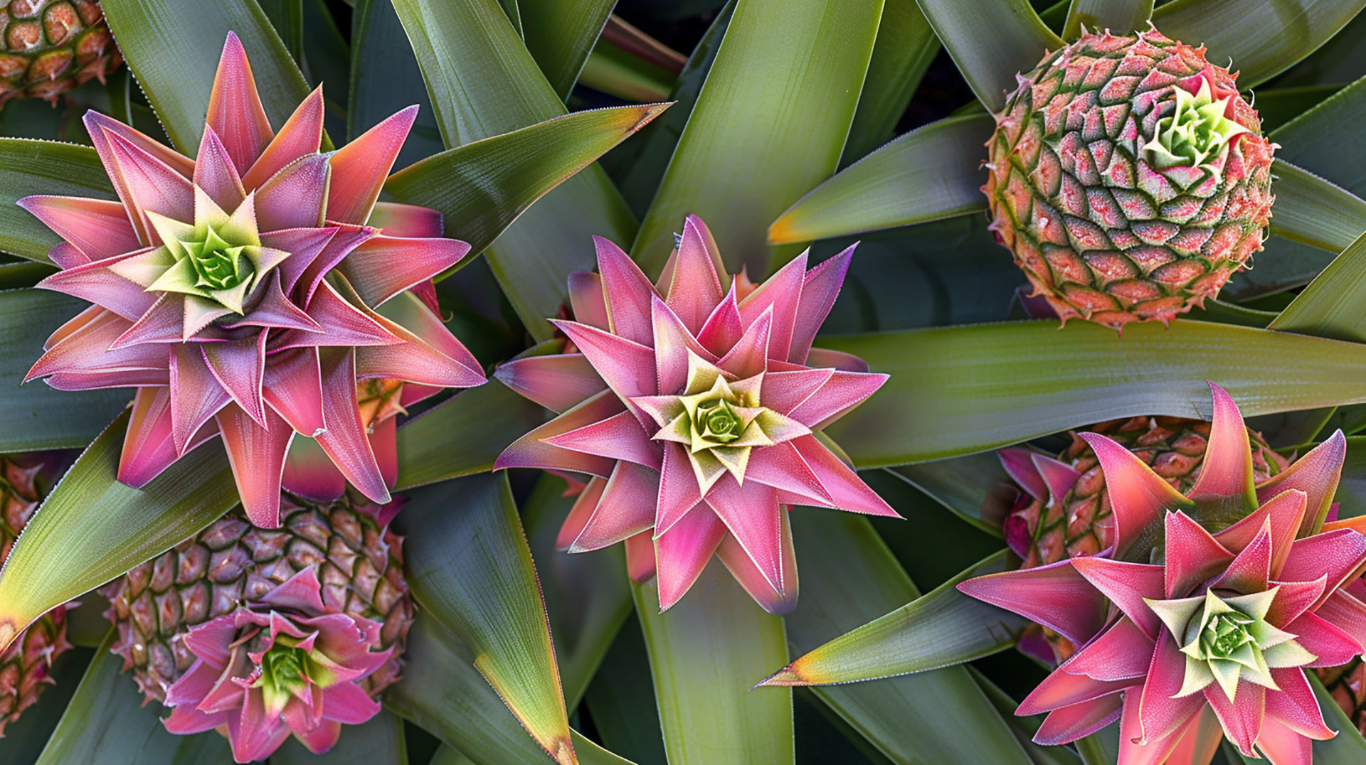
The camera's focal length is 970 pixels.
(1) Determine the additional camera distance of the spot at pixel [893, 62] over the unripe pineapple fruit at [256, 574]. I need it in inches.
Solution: 2.5
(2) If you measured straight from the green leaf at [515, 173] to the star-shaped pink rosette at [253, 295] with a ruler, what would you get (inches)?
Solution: 3.7
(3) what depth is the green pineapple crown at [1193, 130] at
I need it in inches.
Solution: 12.5
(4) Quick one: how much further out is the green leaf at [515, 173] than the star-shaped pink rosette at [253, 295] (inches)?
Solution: 2.1
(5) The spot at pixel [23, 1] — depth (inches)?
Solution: 13.9
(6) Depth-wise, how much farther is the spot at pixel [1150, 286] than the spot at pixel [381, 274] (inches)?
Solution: 2.3
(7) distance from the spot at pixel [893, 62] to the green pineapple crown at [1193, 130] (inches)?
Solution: 5.3
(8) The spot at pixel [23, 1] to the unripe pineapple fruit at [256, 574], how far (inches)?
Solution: 8.9
